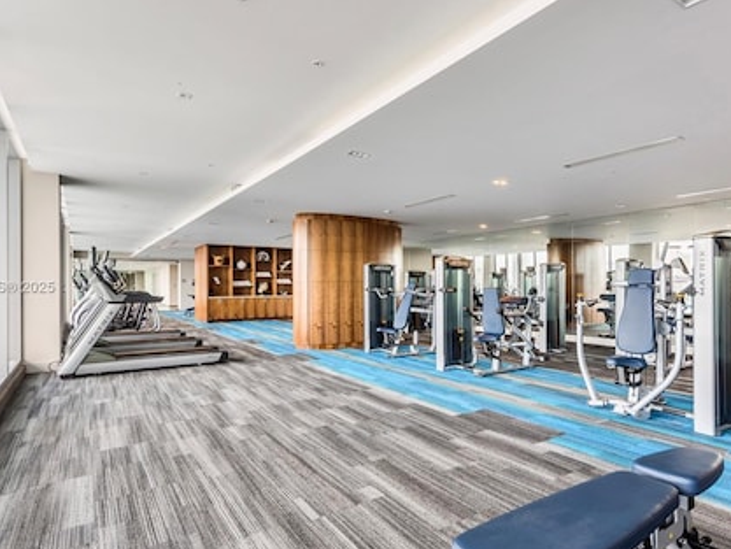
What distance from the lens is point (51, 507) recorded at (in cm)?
268

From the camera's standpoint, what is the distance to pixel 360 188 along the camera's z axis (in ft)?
24.1

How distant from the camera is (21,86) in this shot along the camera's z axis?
14.1ft

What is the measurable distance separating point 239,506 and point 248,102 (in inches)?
142

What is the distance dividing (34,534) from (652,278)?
202 inches

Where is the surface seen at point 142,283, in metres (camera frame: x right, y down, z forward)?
(-15.19, 0.66, 31.61)

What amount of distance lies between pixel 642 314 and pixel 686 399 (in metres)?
1.46

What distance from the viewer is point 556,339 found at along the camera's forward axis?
880cm

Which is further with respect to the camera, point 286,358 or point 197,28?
point 286,358

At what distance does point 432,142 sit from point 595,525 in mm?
4374

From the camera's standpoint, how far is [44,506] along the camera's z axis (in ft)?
8.87

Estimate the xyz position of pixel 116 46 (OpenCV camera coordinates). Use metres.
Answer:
(-1.86, -1.71, 3.53)

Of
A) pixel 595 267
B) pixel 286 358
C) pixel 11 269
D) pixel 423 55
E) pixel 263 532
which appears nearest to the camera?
pixel 263 532

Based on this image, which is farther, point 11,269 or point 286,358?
point 286,358

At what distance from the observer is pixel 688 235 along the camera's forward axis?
379 inches

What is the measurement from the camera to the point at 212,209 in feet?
32.0

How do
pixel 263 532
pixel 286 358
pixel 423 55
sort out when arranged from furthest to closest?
pixel 286 358 > pixel 423 55 > pixel 263 532

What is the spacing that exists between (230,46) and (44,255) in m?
5.24

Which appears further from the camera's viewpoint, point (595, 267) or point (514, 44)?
point (595, 267)

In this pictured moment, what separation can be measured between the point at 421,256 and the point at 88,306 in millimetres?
14136

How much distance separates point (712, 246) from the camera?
3.88 metres

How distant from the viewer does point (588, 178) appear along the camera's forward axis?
21.0ft

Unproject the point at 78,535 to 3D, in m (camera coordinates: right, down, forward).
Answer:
(-1.48, 1.36, 2.36)
